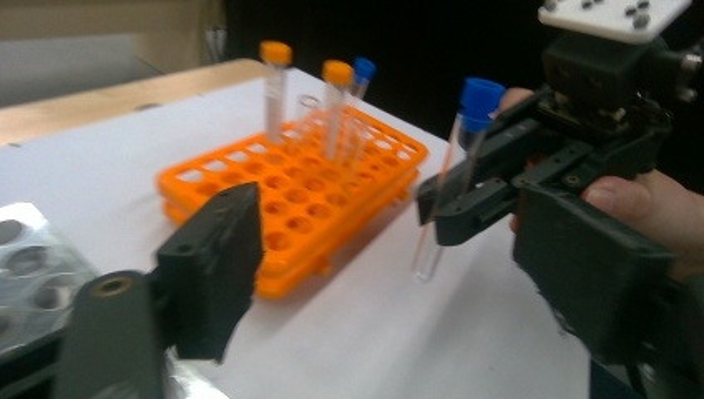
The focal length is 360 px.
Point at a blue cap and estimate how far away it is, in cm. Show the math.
Location: (482, 92)
Edges: (473, 132), (486, 80)
Span in the image = sqrt((486 - 473)^2 + (132 - 80)^2) = 54 px
Real span: about 2.2 cm
Distance = focal length * real span / span in the image = 360 * 2.2 / 54 = 14.7 cm
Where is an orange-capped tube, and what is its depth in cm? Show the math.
Location: (274, 50)
Edges: (275, 42), (275, 143)
Span in the image = 143 - 42 = 101 px
Real span: about 8.5 cm
Distance = focal length * real span / span in the image = 360 * 8.5 / 101 = 30.3 cm
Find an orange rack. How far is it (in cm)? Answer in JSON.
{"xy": [324, 195], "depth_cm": 28.6}
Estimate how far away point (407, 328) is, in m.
0.267
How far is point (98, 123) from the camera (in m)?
0.369
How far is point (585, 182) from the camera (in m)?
0.168
